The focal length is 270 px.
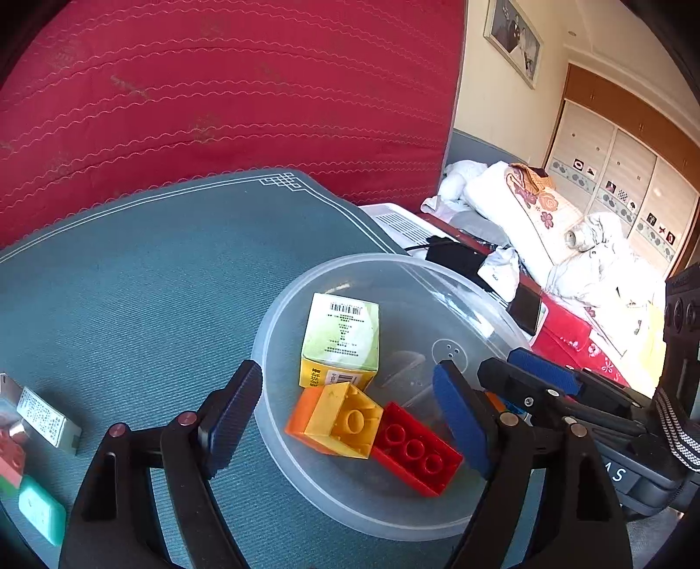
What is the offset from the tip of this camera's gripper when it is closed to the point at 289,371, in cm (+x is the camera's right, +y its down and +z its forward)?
(-3.4, 1.4, 3.0)

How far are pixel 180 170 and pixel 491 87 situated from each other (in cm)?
190.6

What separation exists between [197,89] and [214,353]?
492mm

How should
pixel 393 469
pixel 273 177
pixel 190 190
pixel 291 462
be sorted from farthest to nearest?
pixel 273 177
pixel 190 190
pixel 393 469
pixel 291 462

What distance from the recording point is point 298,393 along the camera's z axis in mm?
156

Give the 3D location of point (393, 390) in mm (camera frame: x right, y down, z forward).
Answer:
(35, 70, 183)

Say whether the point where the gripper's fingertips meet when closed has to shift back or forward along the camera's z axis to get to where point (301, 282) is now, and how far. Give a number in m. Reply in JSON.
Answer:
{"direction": "forward", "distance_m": 0.065}

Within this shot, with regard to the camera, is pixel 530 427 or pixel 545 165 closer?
pixel 530 427

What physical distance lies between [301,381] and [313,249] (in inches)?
6.79

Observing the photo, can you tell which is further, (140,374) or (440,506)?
(140,374)

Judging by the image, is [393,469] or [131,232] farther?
[131,232]

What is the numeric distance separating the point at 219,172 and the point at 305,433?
534 mm

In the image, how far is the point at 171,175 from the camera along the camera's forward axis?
0.406 metres

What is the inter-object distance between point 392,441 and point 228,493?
0.103 m

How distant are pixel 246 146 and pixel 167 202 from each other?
0.244 meters

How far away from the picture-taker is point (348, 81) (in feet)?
1.732

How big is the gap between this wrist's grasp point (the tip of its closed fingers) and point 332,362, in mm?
14

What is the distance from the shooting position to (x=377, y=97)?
0.607 m

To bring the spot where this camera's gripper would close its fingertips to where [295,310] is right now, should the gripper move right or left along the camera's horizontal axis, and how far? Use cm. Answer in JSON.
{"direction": "left", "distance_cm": 3.5}

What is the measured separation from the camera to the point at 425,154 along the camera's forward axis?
873 millimetres

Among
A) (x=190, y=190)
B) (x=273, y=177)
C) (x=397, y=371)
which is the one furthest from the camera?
(x=273, y=177)

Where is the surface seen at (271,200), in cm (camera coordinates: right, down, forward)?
(-10.9, -13.8, 37.4)

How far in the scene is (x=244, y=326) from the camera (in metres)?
0.203

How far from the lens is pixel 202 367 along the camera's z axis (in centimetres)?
16.8

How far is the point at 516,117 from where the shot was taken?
1.564 meters

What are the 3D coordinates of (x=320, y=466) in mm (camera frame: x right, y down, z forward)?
(-14, 95, 125)

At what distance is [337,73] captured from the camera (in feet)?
1.622
